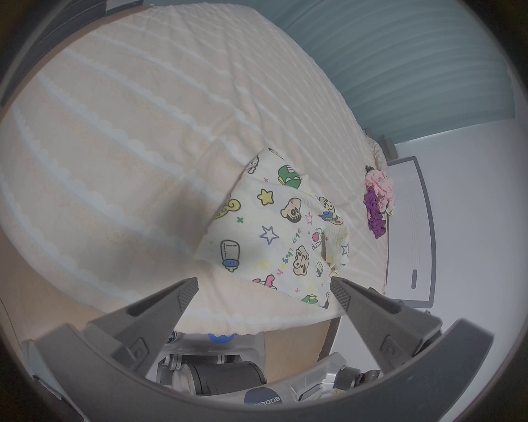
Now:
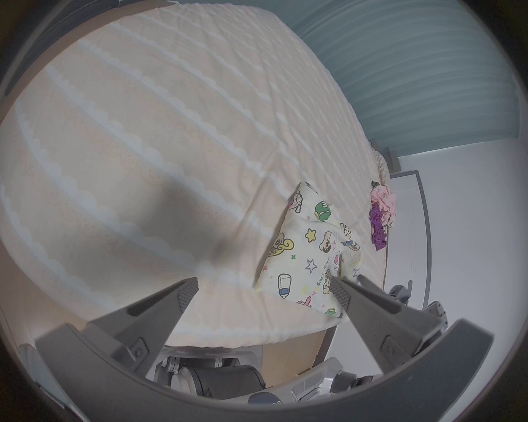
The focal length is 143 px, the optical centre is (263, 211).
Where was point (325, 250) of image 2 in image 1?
[291, 218]
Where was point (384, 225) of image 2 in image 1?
[382, 211]
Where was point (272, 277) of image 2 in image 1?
[212, 243]
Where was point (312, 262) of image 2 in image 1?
[270, 230]
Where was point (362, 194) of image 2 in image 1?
[353, 176]
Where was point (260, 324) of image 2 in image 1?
[211, 306]
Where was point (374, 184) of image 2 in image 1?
[368, 168]
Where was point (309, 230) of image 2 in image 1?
[263, 191]
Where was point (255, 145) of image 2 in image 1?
[206, 112]
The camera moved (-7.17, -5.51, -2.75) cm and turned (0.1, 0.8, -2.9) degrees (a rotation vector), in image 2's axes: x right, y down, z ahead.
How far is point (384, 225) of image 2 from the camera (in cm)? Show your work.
Same point in image 1: (382, 211)
Lens distortion: too large to triangulate
Estimated depth ≈ 84.2 cm
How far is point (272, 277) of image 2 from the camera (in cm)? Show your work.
Same point in image 1: (212, 243)
Lens distortion: small
With the camera's turn undone = (212, 243) rotated by (-0.1, -0.8, 2.9) degrees = (208, 241)
Disparity in x = 208 − 272 = -64 px
Pixels from centre = 208 − 263 = -55 px
Depth = (focal length × move right − pixels from centre × move ahead) / disparity = (143 × (-7.17) − (-55) × (-2.75)) / (-64) = (-1025.31 − 151.25) / (-64) = -1176.56 / (-64) = 18.4 cm
